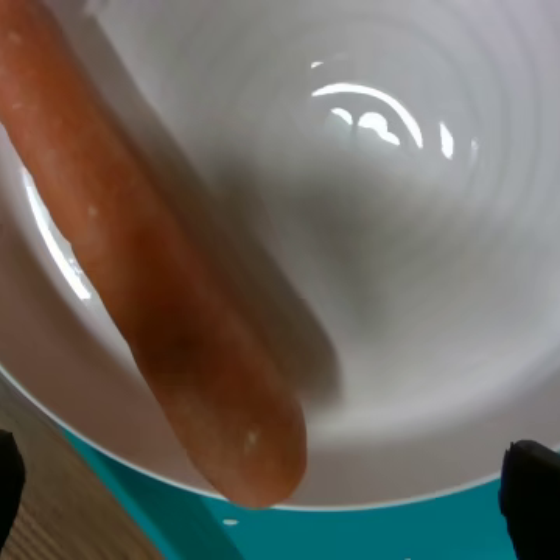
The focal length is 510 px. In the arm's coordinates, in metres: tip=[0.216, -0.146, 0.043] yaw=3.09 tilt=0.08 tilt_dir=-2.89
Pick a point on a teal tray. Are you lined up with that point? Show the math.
Teal tray: at (445, 528)
Going straight down, the gripper lands at: (252, 392)
Error right in the picture ≈ 0.070 m
Error up in the picture ≈ -0.083 m
Picture right, in the arm's axes = (cos(yaw), sin(yaw)) = (cos(3.09), sin(3.09)) = (-0.999, 0.052)
Picture up, in the arm's axes = (-sin(yaw), cos(yaw)) = (-0.052, -0.999)
Move = error right × picture right + error up × picture up = 0.070 × (-0.999, 0.052) + (-0.083) × (-0.052, -0.999) = (-0.066, 0.087) m
Goal = tip + move = (0.216, -0.146) + (-0.066, 0.087) = (0.150, -0.059) m
Distance to move = √((-0.066)² + 0.087²) = 0.109 m
Lined up (within 0.02 m)? 0.109 ≥ 0.02, so no
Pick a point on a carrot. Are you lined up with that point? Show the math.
Carrot: at (204, 358)
Going straight down, the gripper lands at: (252, 392)
Error right in the picture ≈ -0.011 m
Error up in the picture ≈ 0.009 m
Picture right, in the arm's axes = (cos(yaw), sin(yaw)) = (cos(3.09), sin(3.09)) = (-0.999, 0.052)
Picture up, in the arm's axes = (-sin(yaw), cos(yaw)) = (-0.052, -0.999)
Move = error right × picture right + error up × picture up = -0.011 × (-0.999, 0.052) + 0.009 × (-0.052, -0.999) = (0.011, -0.010) m
Goal = tip + move = (0.216, -0.146) + (0.011, -0.010) = (0.227, -0.156) m
Distance to move = √(0.011² + (-0.010)²) = 0.015 m
Lined up (within 0.02 m)? 0.015 < 0.02, so yes
